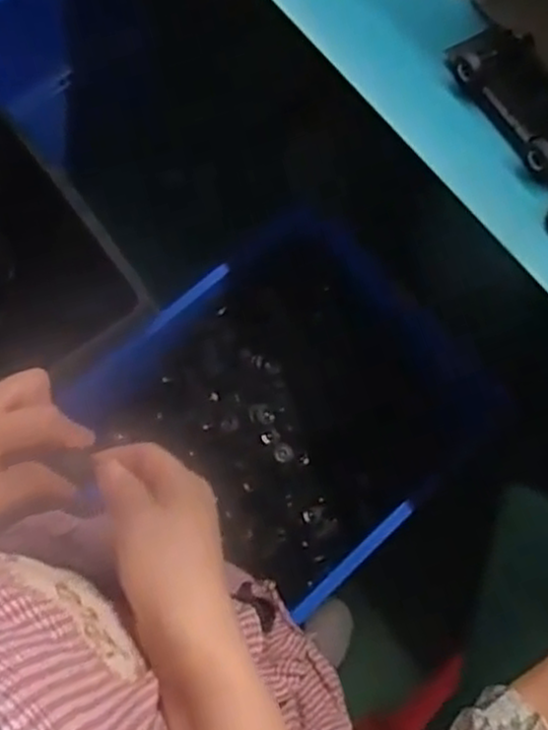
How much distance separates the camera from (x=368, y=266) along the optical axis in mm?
1293

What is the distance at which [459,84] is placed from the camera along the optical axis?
755 millimetres

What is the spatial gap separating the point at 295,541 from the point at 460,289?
20.00 inches

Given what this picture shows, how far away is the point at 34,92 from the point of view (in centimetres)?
128.1

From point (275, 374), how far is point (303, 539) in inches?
11.23

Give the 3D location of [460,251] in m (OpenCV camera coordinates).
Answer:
(0.322, -0.199, 1.232)

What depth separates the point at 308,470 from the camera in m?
1.251

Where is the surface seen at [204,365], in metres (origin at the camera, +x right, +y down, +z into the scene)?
(-0.114, -0.006, 1.225)

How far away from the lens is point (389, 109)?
0.780 m

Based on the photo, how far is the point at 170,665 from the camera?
14.35 inches

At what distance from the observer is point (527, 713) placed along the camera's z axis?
591 mm

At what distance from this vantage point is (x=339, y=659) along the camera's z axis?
127.5cm

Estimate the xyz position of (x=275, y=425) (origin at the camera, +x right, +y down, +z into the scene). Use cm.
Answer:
(0.4, 9.2, 122.9)

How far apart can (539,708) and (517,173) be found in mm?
477

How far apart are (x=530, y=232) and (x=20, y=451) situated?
53.6 centimetres

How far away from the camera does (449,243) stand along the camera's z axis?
1.239 m

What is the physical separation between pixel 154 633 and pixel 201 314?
2.907 feet
